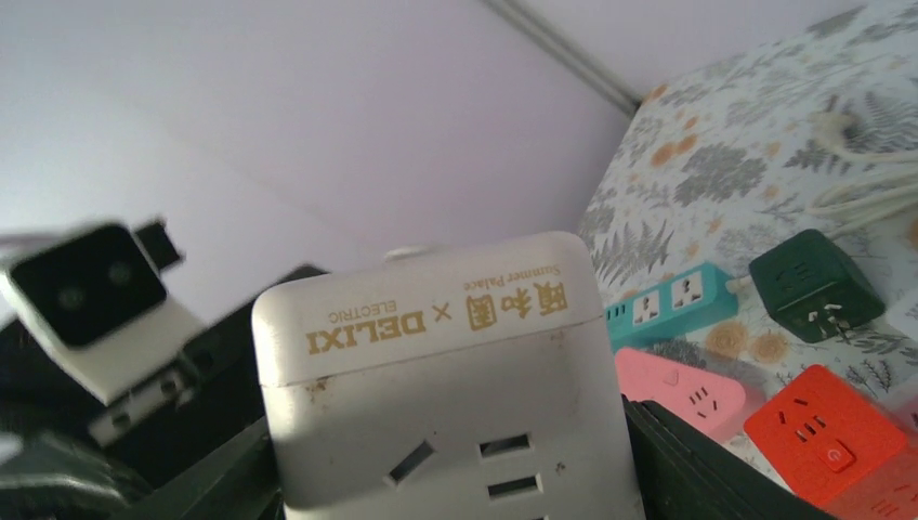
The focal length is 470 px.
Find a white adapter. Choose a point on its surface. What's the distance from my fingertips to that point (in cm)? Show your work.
Where the fingertips would meet: at (470, 429), depth: about 9.5 cm
White adapter: at (444, 408), depth: about 6.8 cm
Ahead = object depth - fingertip depth = 6.8 - 9.5 = -2.7 cm
Right of the fingertips: about -0.4 cm
Down from the fingertips: about -1.3 cm
Straight-line distance = sqrt(ahead^2 + right^2 + down^2) = sqrt((-2.7)^2 + (-0.4)^2 + (-1.3)^2) = 3.0 cm
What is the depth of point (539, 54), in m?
0.78
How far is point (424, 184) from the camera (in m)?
0.74
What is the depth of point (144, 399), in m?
0.19
